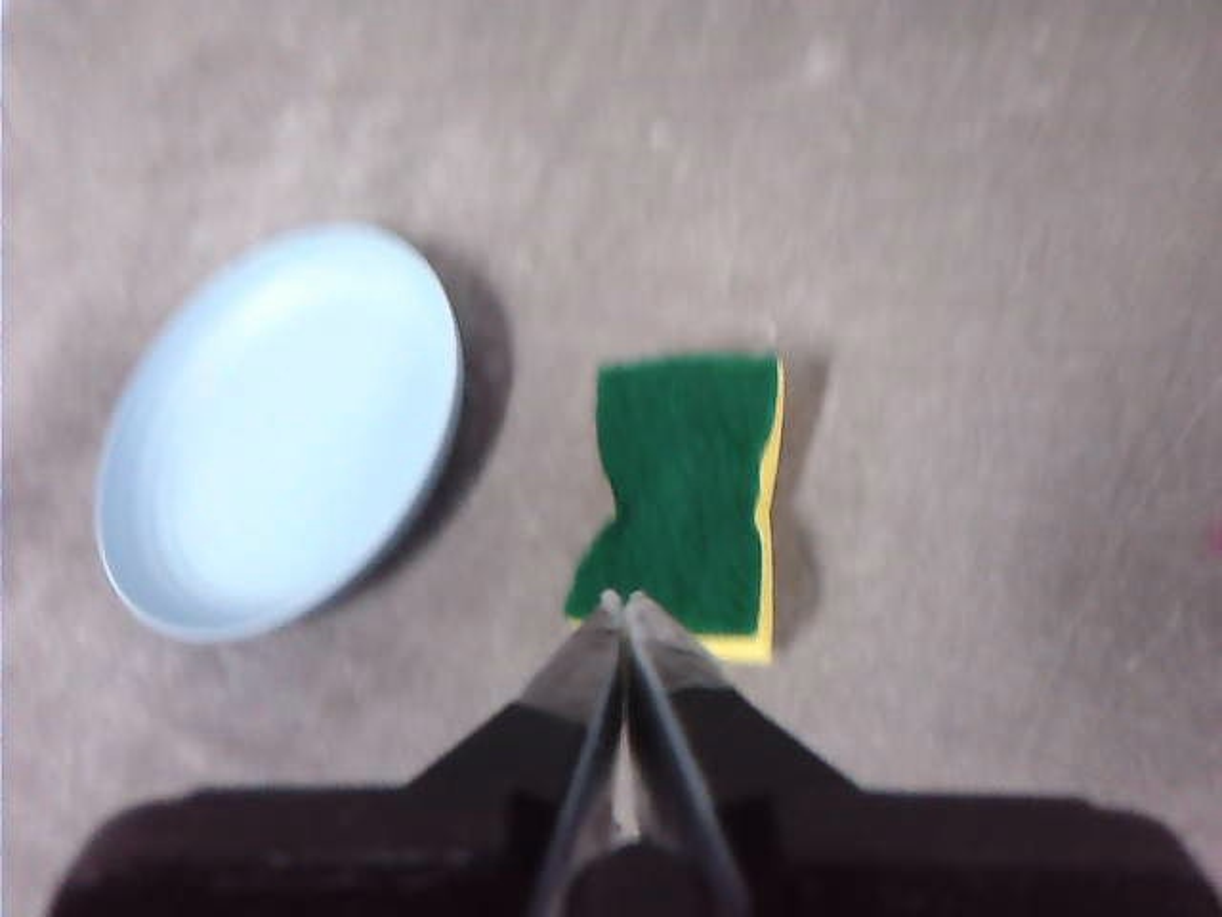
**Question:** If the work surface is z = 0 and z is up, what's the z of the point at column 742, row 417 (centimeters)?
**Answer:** about 3.2 cm

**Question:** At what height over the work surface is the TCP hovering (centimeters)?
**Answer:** about 16.3 cm

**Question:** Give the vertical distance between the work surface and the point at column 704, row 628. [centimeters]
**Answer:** about 3.4 cm

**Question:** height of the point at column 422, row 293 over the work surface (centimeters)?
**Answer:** about 2.1 cm

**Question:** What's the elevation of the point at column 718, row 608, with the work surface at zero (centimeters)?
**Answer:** about 3.4 cm

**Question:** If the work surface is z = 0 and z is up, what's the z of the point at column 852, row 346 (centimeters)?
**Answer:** about 0.0 cm

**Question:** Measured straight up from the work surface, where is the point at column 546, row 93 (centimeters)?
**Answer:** about 0.0 cm

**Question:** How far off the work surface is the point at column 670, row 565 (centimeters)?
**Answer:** about 3.2 cm

